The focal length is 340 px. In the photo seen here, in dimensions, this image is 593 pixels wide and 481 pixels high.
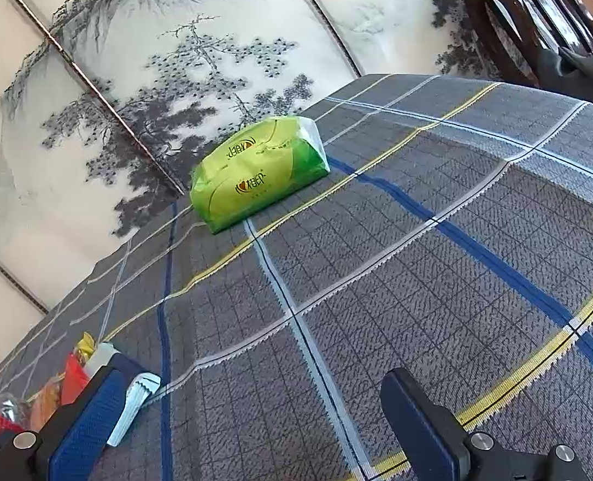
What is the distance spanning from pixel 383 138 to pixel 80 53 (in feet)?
1.951

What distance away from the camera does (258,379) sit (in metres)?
0.172

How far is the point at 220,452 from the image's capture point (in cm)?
14.2

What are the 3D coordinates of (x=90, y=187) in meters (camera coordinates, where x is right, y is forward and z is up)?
(-0.430, 0.614, 0.124)

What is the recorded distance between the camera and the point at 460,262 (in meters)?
0.162

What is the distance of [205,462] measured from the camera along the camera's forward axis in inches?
5.50

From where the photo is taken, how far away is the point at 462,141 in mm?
243

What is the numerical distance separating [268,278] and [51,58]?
0.652 meters

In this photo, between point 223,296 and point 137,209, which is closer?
point 223,296

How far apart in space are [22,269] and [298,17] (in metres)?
0.887

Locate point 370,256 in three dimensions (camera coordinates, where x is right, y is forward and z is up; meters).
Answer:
(0.045, 0.202, -0.009)

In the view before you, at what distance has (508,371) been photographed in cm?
10.7

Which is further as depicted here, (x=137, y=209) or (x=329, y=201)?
(x=137, y=209)

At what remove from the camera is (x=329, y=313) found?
185mm

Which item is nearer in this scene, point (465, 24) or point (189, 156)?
point (189, 156)

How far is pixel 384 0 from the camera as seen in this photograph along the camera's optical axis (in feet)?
2.167

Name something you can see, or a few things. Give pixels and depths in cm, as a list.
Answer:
- green tissue pack (259, 170): 30.7 cm

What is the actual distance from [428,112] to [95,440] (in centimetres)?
36.4
